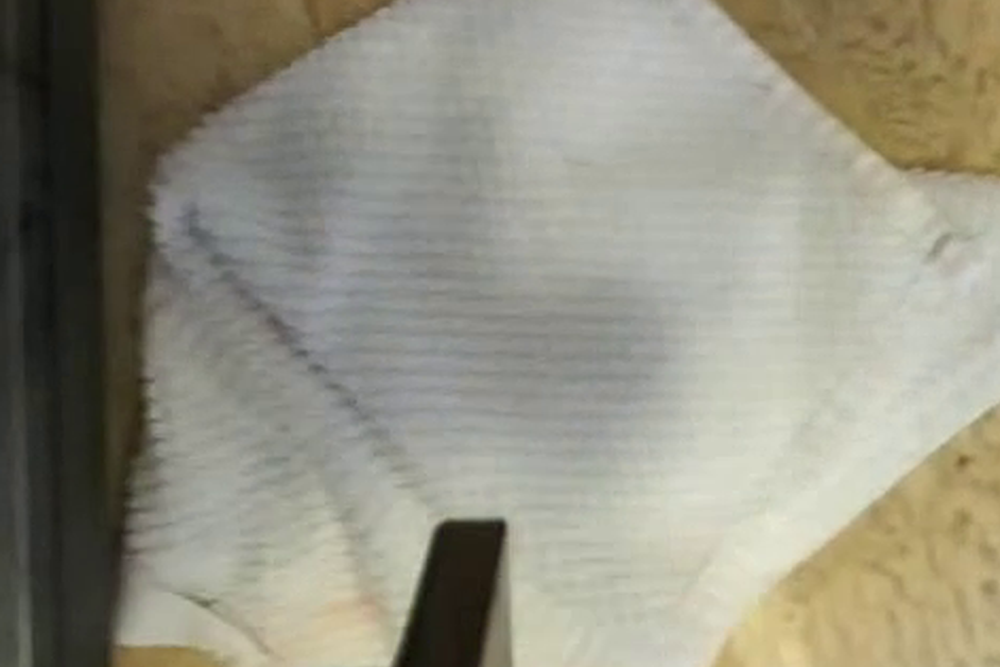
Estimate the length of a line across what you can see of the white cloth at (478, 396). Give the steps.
Real size ≈ 20.2 cm
Edge pixels: (215, 654), (795, 87)
Size in the image = √((795 - 215)² + (654 - 87)²) = 811 px
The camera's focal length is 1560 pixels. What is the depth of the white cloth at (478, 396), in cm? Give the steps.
Distance from the camera = focal length · real size / size in the image = 1560 · 20.2 / 811 = 38.9 cm
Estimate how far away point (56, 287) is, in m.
0.354
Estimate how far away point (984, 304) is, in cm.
38.8
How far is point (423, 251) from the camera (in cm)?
37.2
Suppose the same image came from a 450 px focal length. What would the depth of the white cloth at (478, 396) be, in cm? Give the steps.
Distance from the camera = focal length · real size / size in the image = 450 · 20.2 / 811 = 11.2 cm
